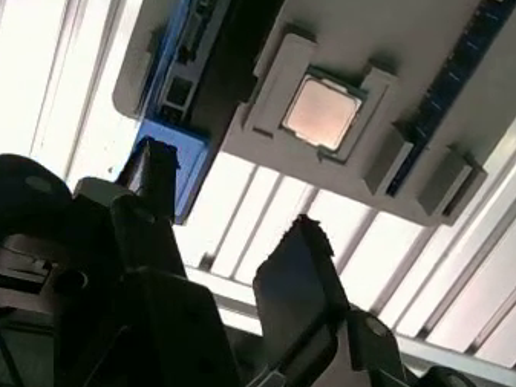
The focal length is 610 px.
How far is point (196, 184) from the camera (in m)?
0.186
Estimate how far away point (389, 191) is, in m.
0.329
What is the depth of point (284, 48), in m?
0.302
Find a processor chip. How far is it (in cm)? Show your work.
Position in the image: (322, 112)
Opposite edges: (307, 141), (336, 84)
Span in the image = √((336 - 307)² + (141 - 84)²) = 64 px
Real span ≈ 3.2 cm
Depth = focal length × real span / span in the image = 610 × 3.2 / 64 = 30.5 cm
